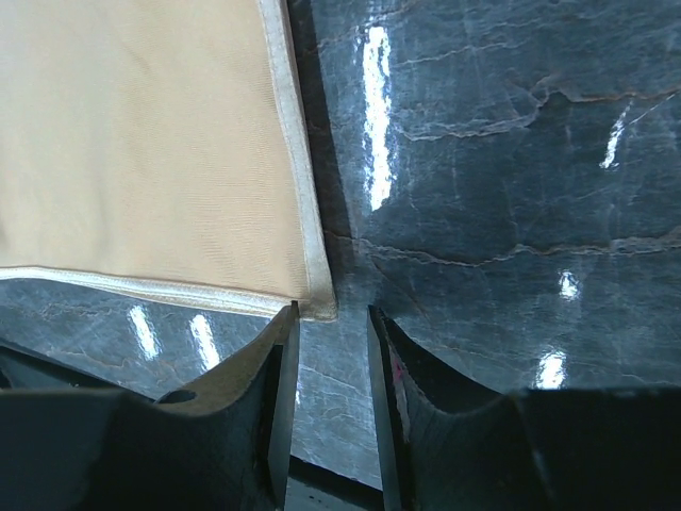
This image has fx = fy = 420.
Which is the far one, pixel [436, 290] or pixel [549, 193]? Pixel [436, 290]
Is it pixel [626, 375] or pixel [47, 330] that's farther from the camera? Pixel [47, 330]
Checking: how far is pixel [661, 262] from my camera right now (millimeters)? 105 mm
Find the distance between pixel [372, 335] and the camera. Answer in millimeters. 133 mm
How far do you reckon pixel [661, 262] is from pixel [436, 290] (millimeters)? 60 mm
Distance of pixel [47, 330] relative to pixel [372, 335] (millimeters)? 273 mm
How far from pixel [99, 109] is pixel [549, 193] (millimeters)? 165 mm
